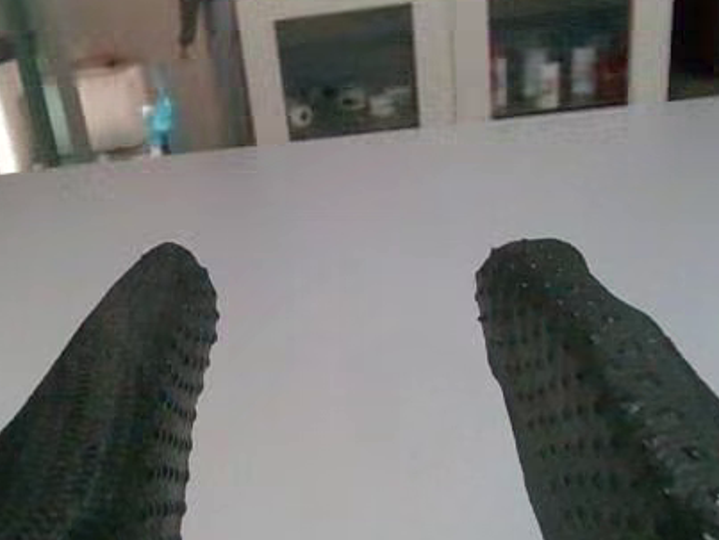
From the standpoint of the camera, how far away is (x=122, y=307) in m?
0.080

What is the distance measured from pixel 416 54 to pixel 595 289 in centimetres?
108.4

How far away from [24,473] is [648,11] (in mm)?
1223

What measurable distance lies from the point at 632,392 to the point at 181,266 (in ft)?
0.177

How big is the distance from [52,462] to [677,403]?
0.179 ft

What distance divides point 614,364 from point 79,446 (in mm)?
50

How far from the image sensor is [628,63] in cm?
115.4

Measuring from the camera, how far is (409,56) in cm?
112.4

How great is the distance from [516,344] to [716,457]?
0.033 metres

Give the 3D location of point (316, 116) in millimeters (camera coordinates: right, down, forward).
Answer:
(-71, -247, 1162)

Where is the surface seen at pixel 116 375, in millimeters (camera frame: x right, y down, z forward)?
(-24, 10, 69)

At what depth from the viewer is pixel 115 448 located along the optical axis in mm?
63

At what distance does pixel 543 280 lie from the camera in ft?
0.282

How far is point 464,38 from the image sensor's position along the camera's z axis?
1111 mm

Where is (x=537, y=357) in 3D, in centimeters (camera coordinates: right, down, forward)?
(2.0, 1.0, 8.7)

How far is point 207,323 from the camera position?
101 mm

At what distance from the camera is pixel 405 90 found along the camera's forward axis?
3.786 feet

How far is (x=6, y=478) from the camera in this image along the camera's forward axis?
0.060 m
